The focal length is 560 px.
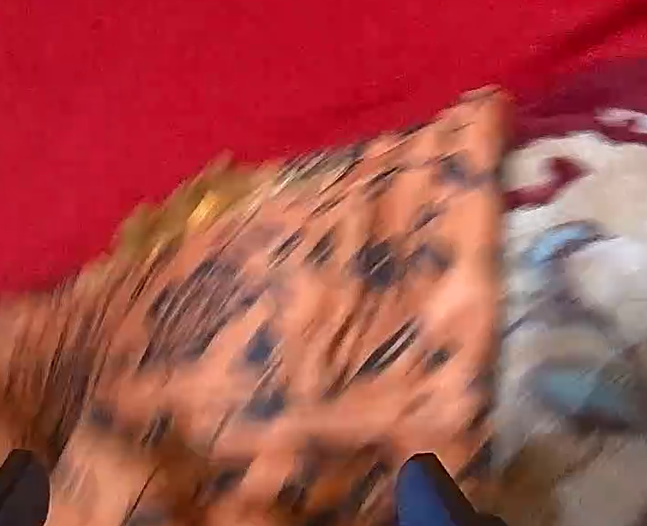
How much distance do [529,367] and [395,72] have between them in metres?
0.204

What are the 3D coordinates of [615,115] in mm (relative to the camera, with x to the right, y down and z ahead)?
(153, -75, 248)

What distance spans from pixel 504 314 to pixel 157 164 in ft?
0.951

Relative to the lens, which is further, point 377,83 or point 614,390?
point 377,83

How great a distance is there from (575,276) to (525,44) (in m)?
0.155

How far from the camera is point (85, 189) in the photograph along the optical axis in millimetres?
428

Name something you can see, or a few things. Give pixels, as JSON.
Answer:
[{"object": "garment", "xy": [278, 391]}]

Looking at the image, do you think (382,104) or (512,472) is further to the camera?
(382,104)

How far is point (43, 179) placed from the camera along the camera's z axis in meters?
0.442

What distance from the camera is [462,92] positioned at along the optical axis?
309 millimetres

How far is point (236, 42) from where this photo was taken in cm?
35.3

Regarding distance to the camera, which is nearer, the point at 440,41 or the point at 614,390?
the point at 614,390

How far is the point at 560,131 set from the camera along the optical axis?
0.845 feet

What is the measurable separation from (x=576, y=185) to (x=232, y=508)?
19.9 cm

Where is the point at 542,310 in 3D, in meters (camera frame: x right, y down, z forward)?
(0.085, 0.017, 0.201)

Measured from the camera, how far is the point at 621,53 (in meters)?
0.262

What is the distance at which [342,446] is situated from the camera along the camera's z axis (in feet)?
0.657

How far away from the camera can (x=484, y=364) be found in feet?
0.633
